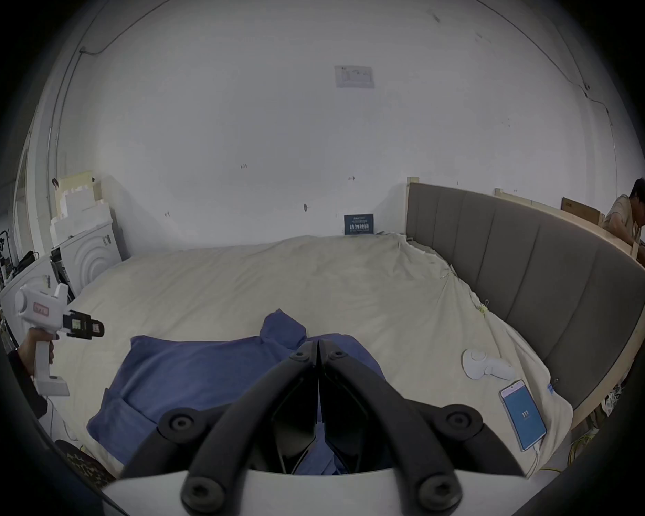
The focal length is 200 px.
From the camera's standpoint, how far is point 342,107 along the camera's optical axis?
2.902ft

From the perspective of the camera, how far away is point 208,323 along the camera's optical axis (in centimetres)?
47.1

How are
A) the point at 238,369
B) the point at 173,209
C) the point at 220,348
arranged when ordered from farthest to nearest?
1. the point at 173,209
2. the point at 220,348
3. the point at 238,369

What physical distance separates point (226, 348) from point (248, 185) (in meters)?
0.93

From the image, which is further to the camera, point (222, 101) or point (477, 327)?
point (222, 101)

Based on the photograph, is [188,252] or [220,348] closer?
[220,348]

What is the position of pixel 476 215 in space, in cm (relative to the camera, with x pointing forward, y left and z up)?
(46.8, -47.2, 12.9)

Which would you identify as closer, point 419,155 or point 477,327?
point 477,327

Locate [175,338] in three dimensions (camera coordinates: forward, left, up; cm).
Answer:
(40.7, 40.3, -22.0)

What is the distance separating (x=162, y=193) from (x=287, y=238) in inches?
38.27

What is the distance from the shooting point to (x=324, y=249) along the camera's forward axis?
36.36 inches

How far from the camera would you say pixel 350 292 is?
1.911 ft

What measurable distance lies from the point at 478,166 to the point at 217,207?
1.80m

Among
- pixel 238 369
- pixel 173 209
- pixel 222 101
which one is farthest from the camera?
pixel 173 209

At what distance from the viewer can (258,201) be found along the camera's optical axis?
1.08m

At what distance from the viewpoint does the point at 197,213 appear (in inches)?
42.60

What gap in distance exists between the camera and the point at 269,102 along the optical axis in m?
0.85

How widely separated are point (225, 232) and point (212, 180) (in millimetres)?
340

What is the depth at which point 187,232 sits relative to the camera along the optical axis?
1126 mm

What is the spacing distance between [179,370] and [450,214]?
0.95 m

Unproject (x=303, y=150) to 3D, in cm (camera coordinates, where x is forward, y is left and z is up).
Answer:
(98.4, 10.4, 59.7)

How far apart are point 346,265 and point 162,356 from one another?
0.68m

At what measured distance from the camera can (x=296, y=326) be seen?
41.2 cm
